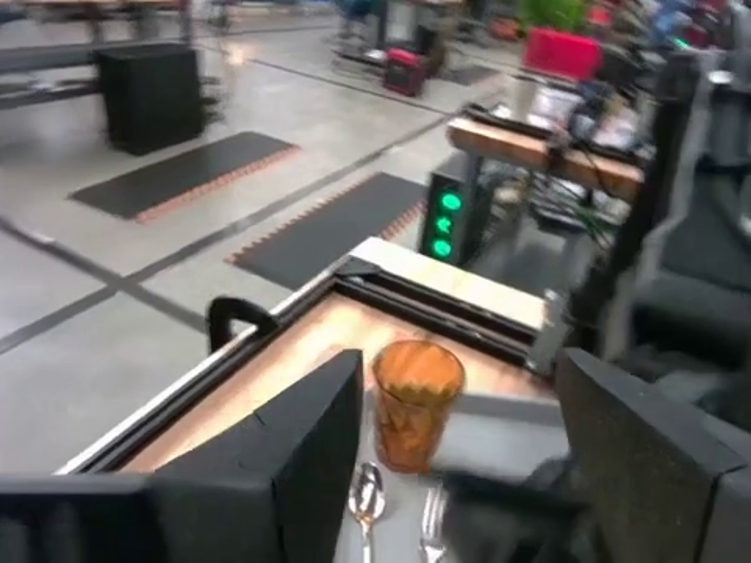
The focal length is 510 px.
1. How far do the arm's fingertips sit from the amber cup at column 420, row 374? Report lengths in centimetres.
39.0 cm
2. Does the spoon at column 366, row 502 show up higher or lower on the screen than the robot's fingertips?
lower
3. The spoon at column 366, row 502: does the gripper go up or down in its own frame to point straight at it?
down
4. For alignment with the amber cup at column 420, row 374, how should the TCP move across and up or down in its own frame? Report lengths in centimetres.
1.3 cm left, then 19.4 cm down
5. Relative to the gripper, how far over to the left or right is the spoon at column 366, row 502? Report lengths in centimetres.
6.4 cm left
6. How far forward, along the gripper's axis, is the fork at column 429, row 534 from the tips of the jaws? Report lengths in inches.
10.6 in
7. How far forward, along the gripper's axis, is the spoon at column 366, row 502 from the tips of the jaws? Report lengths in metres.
0.288 m
